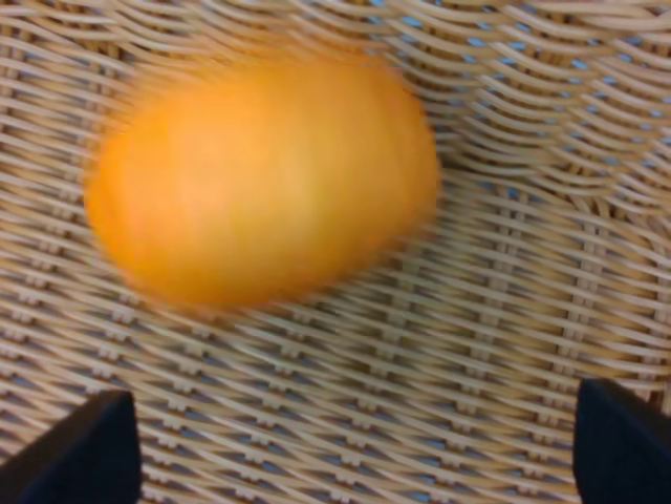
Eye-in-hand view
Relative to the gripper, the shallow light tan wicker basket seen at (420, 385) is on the right.
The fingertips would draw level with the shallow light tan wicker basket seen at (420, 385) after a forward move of 5.3 centimetres.
